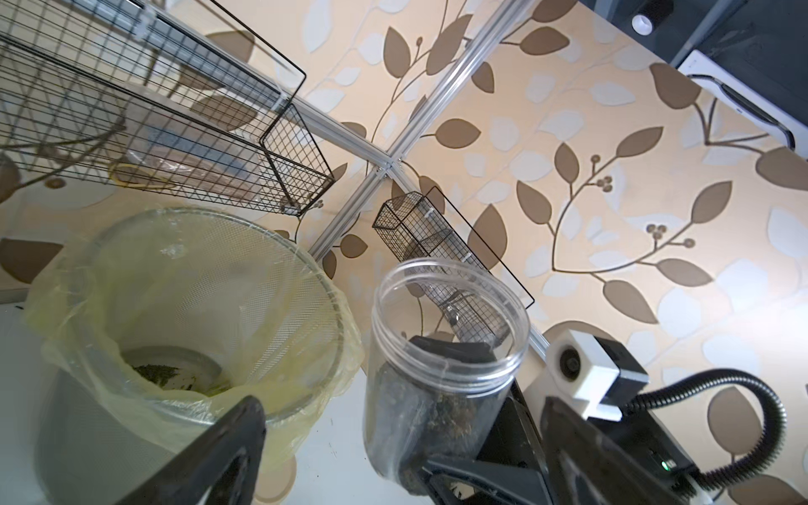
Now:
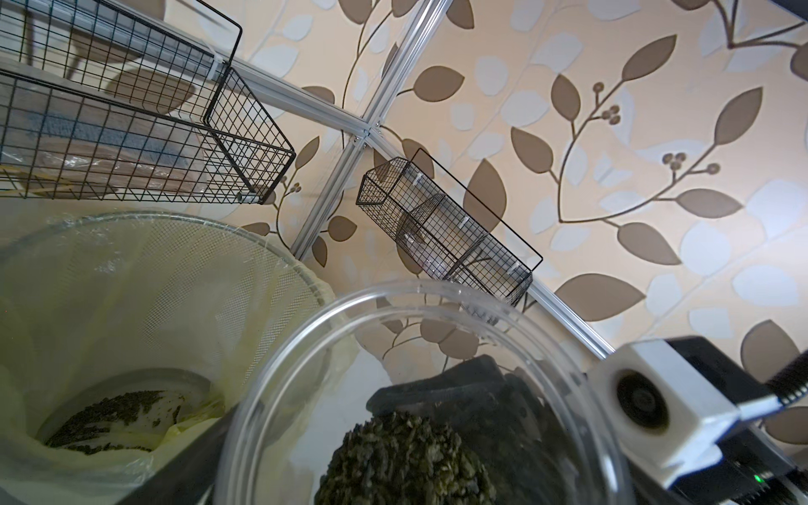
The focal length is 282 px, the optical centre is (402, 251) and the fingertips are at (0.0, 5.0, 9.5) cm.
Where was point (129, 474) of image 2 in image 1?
[191, 411]
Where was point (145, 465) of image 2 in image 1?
[205, 406]
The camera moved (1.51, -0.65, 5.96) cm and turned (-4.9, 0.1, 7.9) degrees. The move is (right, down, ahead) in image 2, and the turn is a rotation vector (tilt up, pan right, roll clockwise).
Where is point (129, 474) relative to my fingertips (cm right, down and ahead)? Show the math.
In image 1: (191, 411)
Lens distortion: small
Without the rotation = (191, 411) rotated by (4.9, -0.1, -7.9) degrees = (221, 406)
Disparity in x = 221 - 129 = 92 px
Pixels from centre = 221 - 402 = -181 px
Depth = (focal length * move right - pixels from centre * move ahead) / disparity = (282 * 1.51 - (-181) * 5.96) / 92 = (425.82 - (-1078.76)) / 92 = 1504.58 / 92 = 16.4 cm
Right of the camera ~ -15.9 cm
Down from the camera ~ 12.2 cm
From the fingertips = (right, down, depth) - fingertips = (-15.9, 12.2, 16.4) - (0.0, 5.0, 9.5) = (-15.9, 7.2, 6.9) cm
Between the fingers? no
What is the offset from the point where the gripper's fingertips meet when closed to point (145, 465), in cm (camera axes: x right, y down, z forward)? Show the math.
In image 1: (205, 406)
Lens distortion: small
Without the rotation = (205, 406) rotated by (4.9, -0.1, -7.9) degrees = (234, 400)
Disparity in x = 234 - 145 = 89 px
Pixels from centre = 234 - 402 = -168 px
Depth = (focal length * move right - pixels from centre * move ahead) / disparity = (282 * 1.51 - (-168) * 5.96) / 89 = (425.82 - (-1001.28)) / 89 = 1427.1 / 89 = 16.0 cm
Right of the camera ~ -14.6 cm
Down from the camera ~ 11.4 cm
From the fingertips = (right, down, depth) - fingertips = (-14.6, 11.4, 16.0) - (0.0, 5.0, 9.5) = (-14.6, 6.4, 6.5) cm
Between the fingers? no
